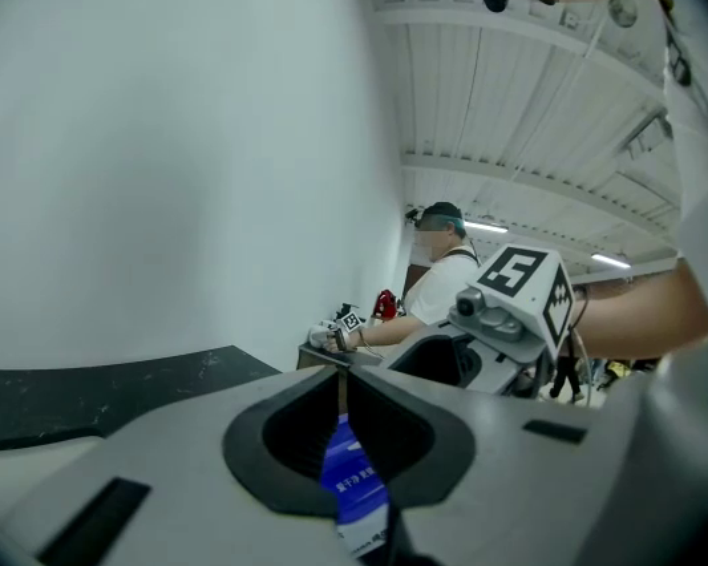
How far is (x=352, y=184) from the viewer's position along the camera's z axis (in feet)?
3.288

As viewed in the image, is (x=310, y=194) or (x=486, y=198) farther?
(x=486, y=198)

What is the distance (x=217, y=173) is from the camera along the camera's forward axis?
0.299m

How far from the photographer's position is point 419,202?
3.984 metres

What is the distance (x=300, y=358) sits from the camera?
31.49 inches

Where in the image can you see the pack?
(352, 478)

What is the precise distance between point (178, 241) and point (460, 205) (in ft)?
14.484

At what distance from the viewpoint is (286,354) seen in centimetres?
71.2

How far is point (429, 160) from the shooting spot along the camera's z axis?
242.5cm

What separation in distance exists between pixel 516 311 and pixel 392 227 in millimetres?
2885

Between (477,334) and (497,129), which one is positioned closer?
(477,334)

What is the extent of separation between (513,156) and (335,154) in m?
2.676

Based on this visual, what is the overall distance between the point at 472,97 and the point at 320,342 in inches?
98.27

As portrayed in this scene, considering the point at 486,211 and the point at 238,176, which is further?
the point at 486,211

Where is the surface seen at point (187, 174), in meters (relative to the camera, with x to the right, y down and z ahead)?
(-0.280, -0.180, 0.245)

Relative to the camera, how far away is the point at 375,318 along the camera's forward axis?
103.80 inches

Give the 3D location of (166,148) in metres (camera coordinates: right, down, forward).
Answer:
(-0.290, -0.205, 0.194)

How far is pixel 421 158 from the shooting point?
96.47 inches
